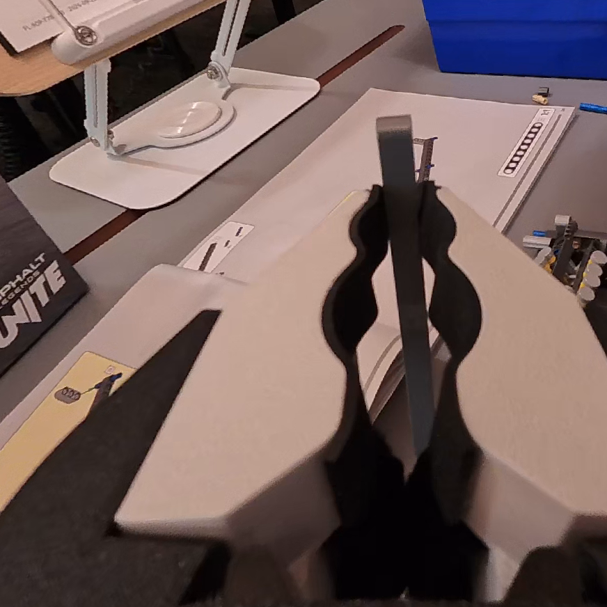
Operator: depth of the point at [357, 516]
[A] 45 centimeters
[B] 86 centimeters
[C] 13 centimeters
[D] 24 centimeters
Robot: [D]
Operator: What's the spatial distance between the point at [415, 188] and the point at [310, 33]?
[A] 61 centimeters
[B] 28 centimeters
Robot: [A]
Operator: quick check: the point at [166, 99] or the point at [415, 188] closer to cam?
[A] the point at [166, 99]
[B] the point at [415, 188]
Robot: [B]
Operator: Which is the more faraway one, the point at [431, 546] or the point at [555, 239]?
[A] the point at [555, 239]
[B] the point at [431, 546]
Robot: [A]
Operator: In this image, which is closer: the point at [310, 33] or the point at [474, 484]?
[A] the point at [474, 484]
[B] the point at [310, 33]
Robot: [A]
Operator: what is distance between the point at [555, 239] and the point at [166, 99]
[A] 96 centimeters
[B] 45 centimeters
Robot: [B]
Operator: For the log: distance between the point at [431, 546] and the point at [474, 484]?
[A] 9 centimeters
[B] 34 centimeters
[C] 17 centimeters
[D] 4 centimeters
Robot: [C]
